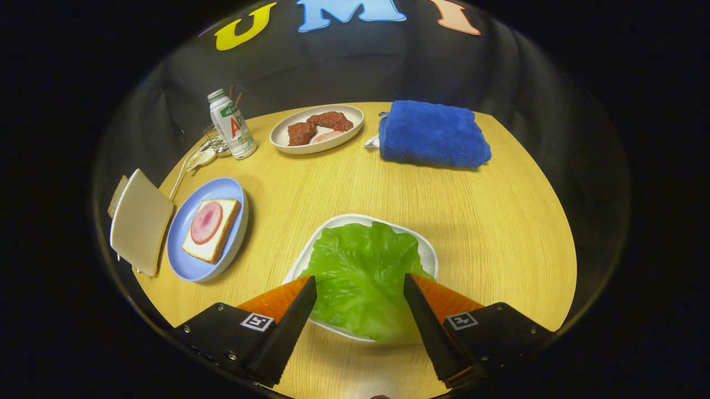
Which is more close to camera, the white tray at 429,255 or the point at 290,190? white tray at 429,255
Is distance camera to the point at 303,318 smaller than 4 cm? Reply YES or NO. NO.
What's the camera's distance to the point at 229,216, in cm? 21.7
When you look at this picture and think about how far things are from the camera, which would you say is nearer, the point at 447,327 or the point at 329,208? point at 447,327
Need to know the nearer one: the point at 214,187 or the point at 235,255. point at 235,255
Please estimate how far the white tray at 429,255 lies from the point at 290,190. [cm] 22.0
